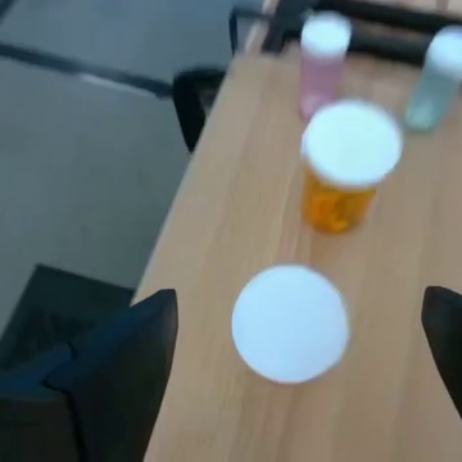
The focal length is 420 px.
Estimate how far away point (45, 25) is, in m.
1.630
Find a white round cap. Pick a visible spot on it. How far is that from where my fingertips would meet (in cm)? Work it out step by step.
Where the fingertips would meet: pixel (300, 308), depth ≈ 11.0 cm
White round cap: pixel (290, 321), depth ≈ 15.5 cm
Forward = object depth - fingertip depth = 15.5 - 11.0 = 4.5 cm
Right of the fingertips ≈ 0.1 cm
Down from the fingertips ≈ 1.3 cm
Total distance = sqrt(forward^2 + right^2 + down^2) = sqrt(4.5^2 + 0.1^2 + 1.3^2) = 4.7 cm
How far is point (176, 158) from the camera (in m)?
1.383
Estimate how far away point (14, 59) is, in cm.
156.1
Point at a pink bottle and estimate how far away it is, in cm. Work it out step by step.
Pixel: (327, 27)
Edge pixels: (301, 62), (340, 71)
Size in the image = sqrt((340 - 301)^2 + (71 - 62)^2) = 40 px
Real size ≈ 2.3 cm
Depth = focal length * real size / size in the image = 420 * 2.3 / 40 = 24.1 cm
